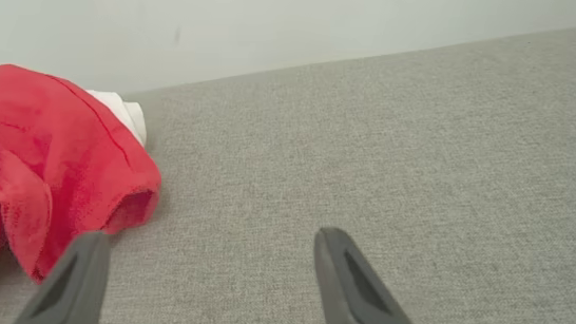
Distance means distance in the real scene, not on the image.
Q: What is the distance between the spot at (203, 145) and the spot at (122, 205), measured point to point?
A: It's about 8.5 cm.
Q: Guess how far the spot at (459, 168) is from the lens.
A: Its depth is about 27.1 cm.
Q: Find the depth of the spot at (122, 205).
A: I'd estimate 24.7 cm.
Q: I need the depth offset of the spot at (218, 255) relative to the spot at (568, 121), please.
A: My estimate is -7.2 cm.
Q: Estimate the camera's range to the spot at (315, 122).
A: I'd estimate 33.2 cm.
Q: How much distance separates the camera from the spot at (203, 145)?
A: Roughly 32.1 cm.
